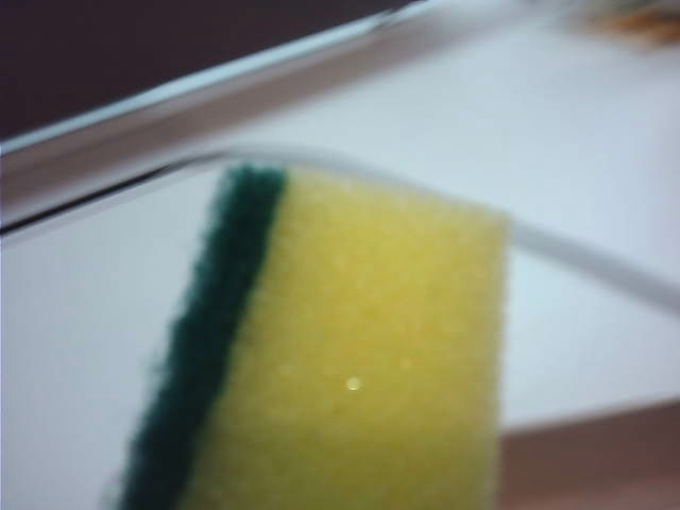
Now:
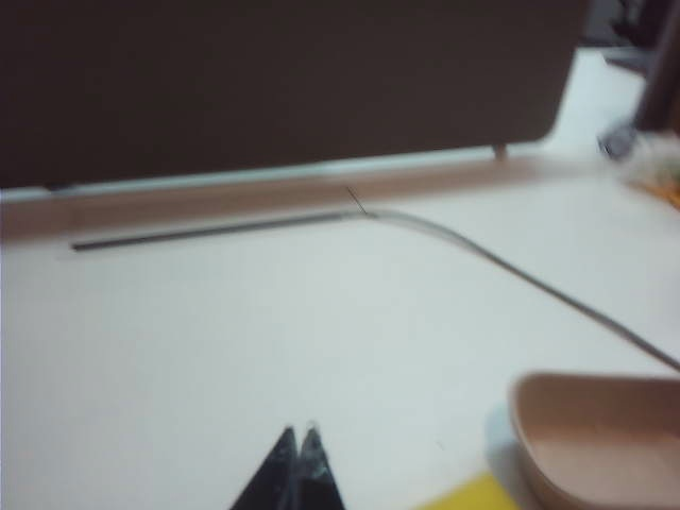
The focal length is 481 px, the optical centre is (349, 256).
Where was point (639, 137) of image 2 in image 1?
out of view
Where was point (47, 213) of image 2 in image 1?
out of view
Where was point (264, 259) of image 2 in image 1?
[9, 289]
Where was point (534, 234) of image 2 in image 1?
[441, 129]
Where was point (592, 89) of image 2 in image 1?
out of view
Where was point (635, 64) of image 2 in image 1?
out of view
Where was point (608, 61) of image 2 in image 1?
out of view
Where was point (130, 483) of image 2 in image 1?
out of view
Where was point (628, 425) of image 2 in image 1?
[611, 488]
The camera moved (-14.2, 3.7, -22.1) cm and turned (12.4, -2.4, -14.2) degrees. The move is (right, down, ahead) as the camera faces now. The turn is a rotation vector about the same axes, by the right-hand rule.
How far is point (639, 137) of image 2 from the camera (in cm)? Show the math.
Match in image 1: out of view, so can't triangulate
Depth by eye ≈ 88.7 cm
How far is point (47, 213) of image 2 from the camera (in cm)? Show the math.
Match in image 1: out of view, so can't triangulate
Depth by eye ≈ 63.3 cm
